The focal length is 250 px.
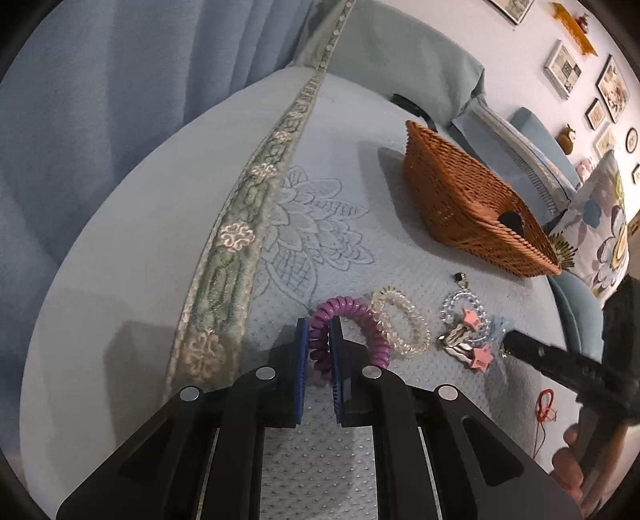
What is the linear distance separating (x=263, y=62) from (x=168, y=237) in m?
0.708

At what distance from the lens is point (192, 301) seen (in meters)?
0.127

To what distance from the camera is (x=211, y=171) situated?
20.0cm

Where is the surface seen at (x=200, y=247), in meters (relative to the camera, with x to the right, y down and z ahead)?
(-0.079, -0.012, 0.150)

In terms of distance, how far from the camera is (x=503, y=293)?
23.6 centimetres

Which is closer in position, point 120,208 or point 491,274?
point 120,208

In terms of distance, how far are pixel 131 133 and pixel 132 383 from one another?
0.316 m

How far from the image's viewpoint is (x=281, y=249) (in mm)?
168

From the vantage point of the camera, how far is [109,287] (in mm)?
115

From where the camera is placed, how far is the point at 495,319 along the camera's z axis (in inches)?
8.01

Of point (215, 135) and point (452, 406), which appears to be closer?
point (452, 406)

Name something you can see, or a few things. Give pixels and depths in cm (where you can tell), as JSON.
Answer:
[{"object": "clear coil tie", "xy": [399, 326]}, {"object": "purple coil hair tie", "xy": [348, 320]}, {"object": "bedspread", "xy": [320, 191], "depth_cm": 21.9}]

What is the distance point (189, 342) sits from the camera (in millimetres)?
114

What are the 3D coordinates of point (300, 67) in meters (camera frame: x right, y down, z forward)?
(-0.076, -0.785, 0.742)

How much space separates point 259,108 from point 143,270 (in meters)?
0.312

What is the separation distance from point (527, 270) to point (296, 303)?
32.4cm

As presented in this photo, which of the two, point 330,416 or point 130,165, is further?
point 130,165

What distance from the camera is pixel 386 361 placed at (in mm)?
128
